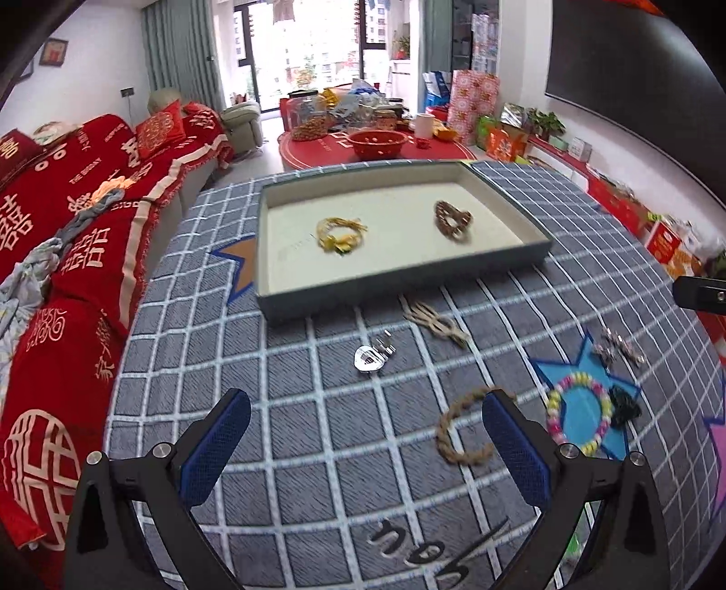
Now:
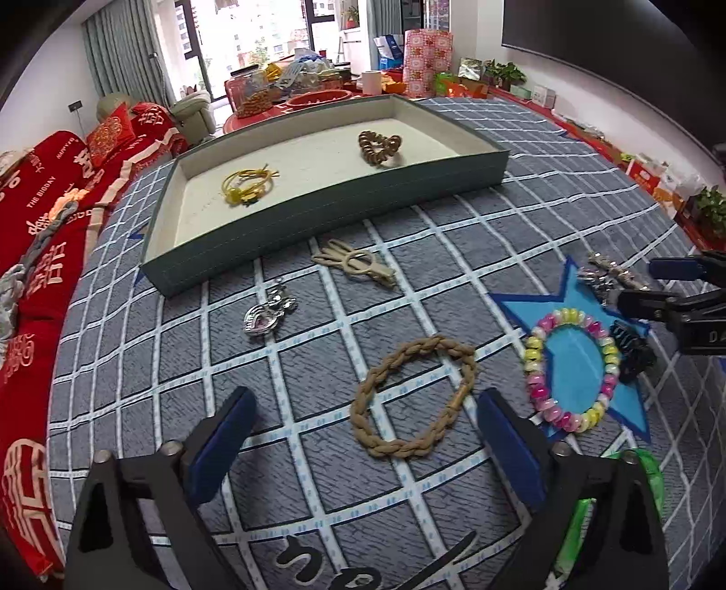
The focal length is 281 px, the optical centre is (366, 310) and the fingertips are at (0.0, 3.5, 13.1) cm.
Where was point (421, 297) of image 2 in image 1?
[483, 357]
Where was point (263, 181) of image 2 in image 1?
[355, 234]
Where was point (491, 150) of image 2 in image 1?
[541, 238]
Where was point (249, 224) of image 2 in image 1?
[355, 282]
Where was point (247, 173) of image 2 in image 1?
[337, 221]
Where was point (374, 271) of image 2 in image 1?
[454, 334]
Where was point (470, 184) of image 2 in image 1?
[520, 263]
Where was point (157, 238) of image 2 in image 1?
[262, 271]
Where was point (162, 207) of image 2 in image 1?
[261, 240]
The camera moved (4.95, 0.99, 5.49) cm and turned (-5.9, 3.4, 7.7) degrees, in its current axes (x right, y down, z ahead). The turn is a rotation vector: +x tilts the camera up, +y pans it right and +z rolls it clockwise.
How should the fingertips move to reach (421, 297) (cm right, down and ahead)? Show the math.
Same point in image 1: (483, 357)
Lens distortion: too large to triangulate
Estimated depth ≈ 14.9 cm
Right of the camera = (x - centre x) · depth / focal length = (421 - 366) · 14.9 / 281 = 2.9 cm
Down from the camera = (y - centre y) · depth / focal length = (297 - 310) · 14.9 / 281 = -0.7 cm
Offset = (right, down, depth) - fingertips = (2.9, -0.7, 14.9) - (0.0, 3.5, 13.1) = (2.9, -4.2, 1.8) cm
Would closing now pinch that exact spot? no
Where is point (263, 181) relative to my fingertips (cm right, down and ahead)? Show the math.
Same point in image 1: (355, 234)
Lens distortion: too large to triangulate
Estimated depth ≈ 21.2 cm
Right of the camera ≈ -8.9 cm
Down from the camera ≈ -11.2 cm
Offset = (right, down, depth) - fingertips = (-8.9, -11.2, 21.2) - (0.0, 3.5, 13.1) = (-8.9, -14.7, 8.1) cm
Would closing now pinch that exact spot? no
